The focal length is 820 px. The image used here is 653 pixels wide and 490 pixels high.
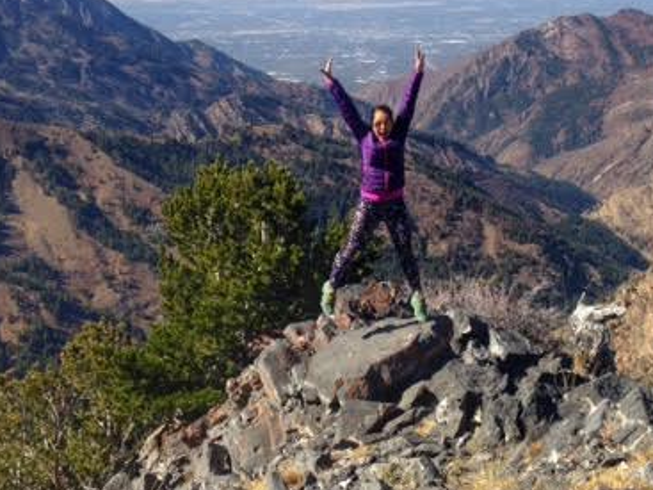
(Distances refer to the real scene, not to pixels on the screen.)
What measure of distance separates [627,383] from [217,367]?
15904 mm

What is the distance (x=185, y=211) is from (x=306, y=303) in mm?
6033

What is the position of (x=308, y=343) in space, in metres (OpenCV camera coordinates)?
(-0.41, 2.30, 19.44)

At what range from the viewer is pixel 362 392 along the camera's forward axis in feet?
53.8

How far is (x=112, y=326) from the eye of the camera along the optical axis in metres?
31.9

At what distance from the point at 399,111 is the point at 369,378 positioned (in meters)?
5.49

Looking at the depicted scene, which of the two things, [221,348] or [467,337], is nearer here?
[467,337]

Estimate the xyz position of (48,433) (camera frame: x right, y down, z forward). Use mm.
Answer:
(-9448, 6423, 28736)

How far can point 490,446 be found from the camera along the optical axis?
1379cm

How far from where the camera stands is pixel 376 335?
17.5 m

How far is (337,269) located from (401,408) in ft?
9.60

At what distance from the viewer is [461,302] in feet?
112

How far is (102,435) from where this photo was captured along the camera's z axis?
27209 millimetres

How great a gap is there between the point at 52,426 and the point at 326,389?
15.6 m

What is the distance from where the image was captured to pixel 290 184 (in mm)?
28959

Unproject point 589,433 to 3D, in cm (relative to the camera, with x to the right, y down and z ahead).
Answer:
(418, 300, 1301)

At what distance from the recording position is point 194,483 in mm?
16195

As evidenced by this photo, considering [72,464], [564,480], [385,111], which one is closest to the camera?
[564,480]

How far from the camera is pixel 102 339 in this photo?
3037 cm

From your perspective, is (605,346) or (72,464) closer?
(605,346)

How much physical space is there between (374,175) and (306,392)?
567 cm

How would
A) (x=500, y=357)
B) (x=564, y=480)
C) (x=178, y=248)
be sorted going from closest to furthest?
1. (x=564, y=480)
2. (x=500, y=357)
3. (x=178, y=248)
